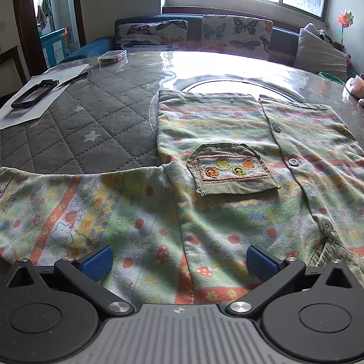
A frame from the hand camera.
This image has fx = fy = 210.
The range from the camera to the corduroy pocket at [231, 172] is 7.9 inches.
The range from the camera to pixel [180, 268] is 5.3 inches.
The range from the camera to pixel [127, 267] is 5.4 inches.
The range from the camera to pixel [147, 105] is 11.8 inches.
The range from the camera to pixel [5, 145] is 9.9 inches.
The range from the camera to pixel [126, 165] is 8.5 inches.
